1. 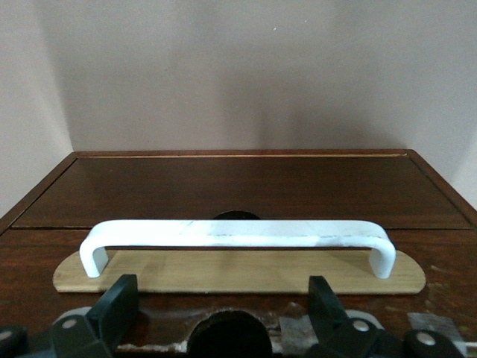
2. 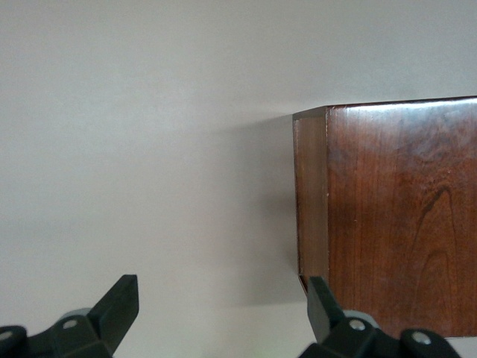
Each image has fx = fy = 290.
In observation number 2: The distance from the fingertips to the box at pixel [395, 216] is 31.1cm.
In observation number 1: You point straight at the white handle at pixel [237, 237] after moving 0.8cm right and 3.8cm up.
